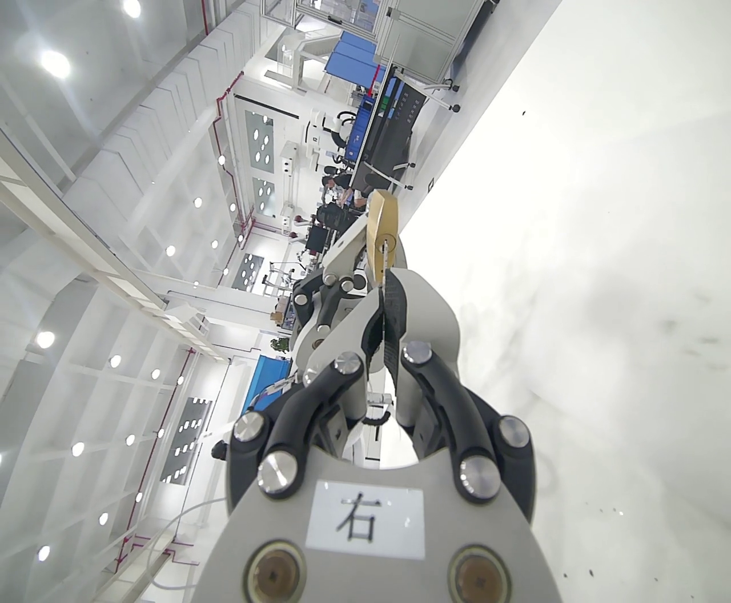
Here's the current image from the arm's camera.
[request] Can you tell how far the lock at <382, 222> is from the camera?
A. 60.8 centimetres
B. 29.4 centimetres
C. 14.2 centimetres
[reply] C
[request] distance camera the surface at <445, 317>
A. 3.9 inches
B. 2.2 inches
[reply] A
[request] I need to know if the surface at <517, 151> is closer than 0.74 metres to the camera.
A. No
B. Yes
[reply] B
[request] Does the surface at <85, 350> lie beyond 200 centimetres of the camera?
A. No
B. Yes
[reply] B
